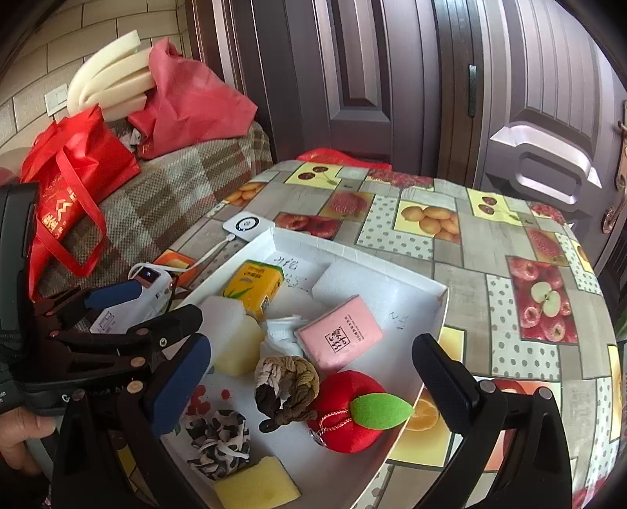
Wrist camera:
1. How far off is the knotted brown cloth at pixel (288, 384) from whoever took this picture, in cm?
Roughly 16.8 cm from the viewpoint.
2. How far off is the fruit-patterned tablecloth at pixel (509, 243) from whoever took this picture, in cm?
Roughly 31.8 cm from the viewpoint.
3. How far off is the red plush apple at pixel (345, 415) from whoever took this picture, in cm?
Roughly 14.8 cm from the viewpoint.
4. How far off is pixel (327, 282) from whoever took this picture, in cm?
Roughly 28.2 cm from the viewpoint.
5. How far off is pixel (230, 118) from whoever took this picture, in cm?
Roughly 49.6 cm from the viewpoint.
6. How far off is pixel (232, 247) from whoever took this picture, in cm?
Roughly 39.0 cm from the viewpoint.
